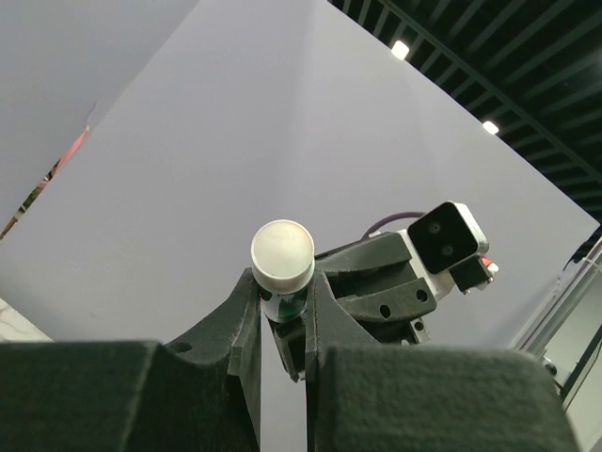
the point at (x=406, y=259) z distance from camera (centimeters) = 24.4
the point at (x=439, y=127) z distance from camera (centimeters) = 80.2
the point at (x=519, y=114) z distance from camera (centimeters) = 243.7
